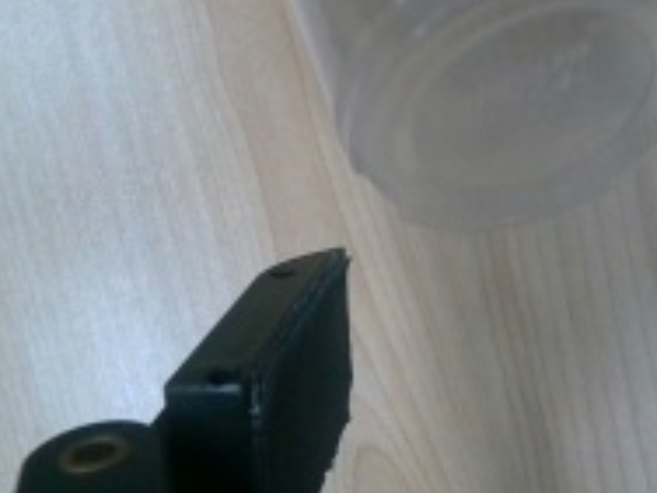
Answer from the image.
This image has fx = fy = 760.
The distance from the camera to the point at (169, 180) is 23.5 centimetres.
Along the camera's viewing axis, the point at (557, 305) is 22.8 centimetres out.
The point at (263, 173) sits 23.4 centimetres from the camera.
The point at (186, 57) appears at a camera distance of 23.7 centimetres.
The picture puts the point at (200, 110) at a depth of 23.6 centimetres.
